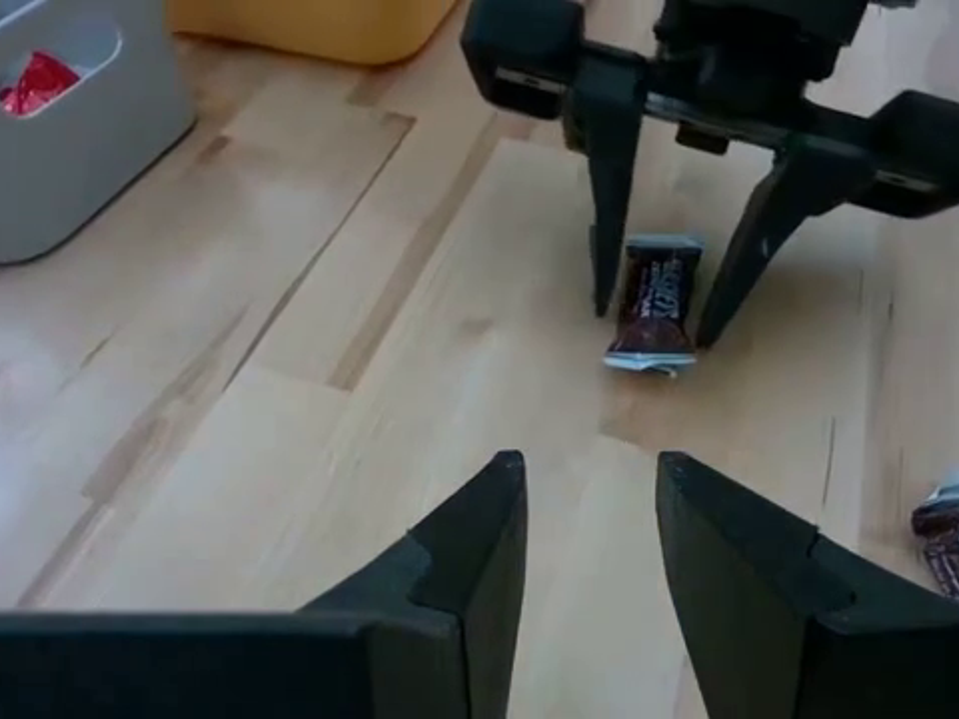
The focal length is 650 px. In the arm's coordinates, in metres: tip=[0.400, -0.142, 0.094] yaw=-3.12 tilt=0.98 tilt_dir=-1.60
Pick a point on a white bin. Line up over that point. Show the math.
White bin: at (2, 178)
Spot straight below the gripper: (549, 628)
Offset right in the image ≈ -0.204 m
Offset up in the image ≈ 0.147 m
Image right, in the arm's axes = (cos(yaw), sin(yaw)) = (cos(-3.12), sin(-3.12)) = (-1.000, -0.022)
Image up, in the arm's axes = (-sin(yaw), cos(yaw)) = (0.022, -1.000)
Move = offset right × image right + offset up × image up = -0.204 × (-1.000, -0.022) + 0.147 × (0.022, -1.000) = (0.207, -0.143) m
Goal = tip + move = (0.400, -0.142) + (0.207, -0.143) = (0.607, -0.285) m
Distance to move = √(0.207² + (-0.143)²) = 0.252 m
Lined up already (within 0.02 m)? 0.252 ≥ 0.02, so no
